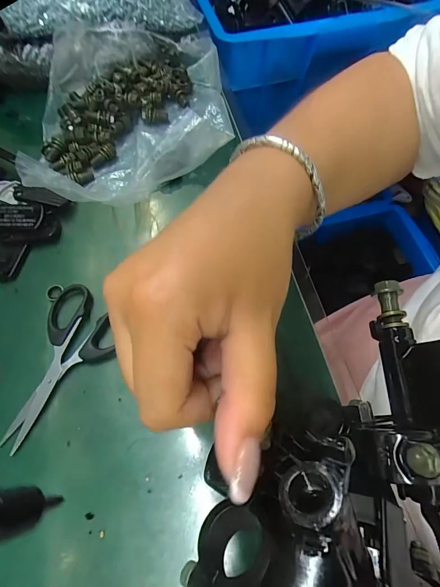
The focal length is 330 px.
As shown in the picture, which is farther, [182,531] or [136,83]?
[136,83]

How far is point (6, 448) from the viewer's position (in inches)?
9.27

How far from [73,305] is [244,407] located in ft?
0.687

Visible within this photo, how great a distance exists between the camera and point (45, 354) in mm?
269

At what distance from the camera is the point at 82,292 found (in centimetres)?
28.1

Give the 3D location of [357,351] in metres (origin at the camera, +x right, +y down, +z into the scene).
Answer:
(0.131, 0.055, 0.320)

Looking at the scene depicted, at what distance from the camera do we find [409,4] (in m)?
0.479

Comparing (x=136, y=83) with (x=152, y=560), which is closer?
(x=152, y=560)

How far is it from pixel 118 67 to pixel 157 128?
95 mm

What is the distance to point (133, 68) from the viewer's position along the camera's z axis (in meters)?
0.384

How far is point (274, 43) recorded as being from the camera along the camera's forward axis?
1.535ft

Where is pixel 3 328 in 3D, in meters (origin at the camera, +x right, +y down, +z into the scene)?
(-0.178, 0.028, 0.275)

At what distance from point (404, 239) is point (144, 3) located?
714 millimetres

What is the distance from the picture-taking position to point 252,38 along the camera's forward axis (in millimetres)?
457

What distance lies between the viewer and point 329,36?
46.8 centimetres

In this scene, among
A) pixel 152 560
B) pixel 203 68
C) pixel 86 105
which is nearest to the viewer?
pixel 152 560

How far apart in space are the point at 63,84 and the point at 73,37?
0.056 m

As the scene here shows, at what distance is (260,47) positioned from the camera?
0.472 m

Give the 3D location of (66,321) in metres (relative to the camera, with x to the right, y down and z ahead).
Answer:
(-0.125, 0.023, 0.273)

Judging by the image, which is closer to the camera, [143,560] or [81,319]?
[143,560]

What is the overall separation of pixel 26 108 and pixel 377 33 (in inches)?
20.07

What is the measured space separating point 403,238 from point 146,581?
840 millimetres

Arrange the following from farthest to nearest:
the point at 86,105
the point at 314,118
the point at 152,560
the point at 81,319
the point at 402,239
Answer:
the point at 402,239
the point at 86,105
the point at 81,319
the point at 314,118
the point at 152,560
